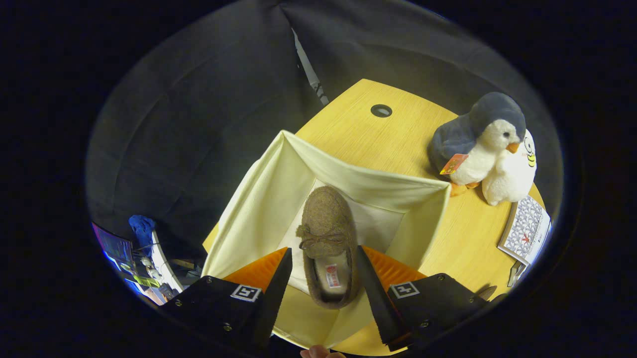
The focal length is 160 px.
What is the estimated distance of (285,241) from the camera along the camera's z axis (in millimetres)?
293

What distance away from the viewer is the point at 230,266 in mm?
163

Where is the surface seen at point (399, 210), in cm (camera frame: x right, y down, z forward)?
(12.7, 4.8, 25.1)

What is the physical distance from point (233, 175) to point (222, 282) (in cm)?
73.0

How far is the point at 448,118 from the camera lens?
0.323 meters

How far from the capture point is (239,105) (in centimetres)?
47.5

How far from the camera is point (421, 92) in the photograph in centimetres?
36.3

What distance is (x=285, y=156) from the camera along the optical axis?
0.192 m

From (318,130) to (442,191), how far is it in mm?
339

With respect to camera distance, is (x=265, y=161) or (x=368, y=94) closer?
(x=265, y=161)

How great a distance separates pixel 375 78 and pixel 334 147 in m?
0.385

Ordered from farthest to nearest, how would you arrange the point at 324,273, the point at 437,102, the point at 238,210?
the point at 437,102 → the point at 324,273 → the point at 238,210

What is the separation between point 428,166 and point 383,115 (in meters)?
0.194

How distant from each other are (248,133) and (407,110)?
594 mm

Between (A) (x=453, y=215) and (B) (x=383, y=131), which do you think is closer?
(A) (x=453, y=215)

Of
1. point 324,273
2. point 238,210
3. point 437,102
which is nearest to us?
point 238,210

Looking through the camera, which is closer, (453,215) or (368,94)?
(453,215)

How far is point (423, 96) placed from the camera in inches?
14.60

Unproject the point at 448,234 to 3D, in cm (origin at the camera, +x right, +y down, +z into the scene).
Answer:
(23.6, 10.7, 23.1)

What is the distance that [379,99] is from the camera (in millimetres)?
398

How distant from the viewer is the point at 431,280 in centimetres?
6.5

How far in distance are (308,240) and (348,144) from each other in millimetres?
251

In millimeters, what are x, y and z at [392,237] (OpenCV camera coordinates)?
(119, 105, 254)
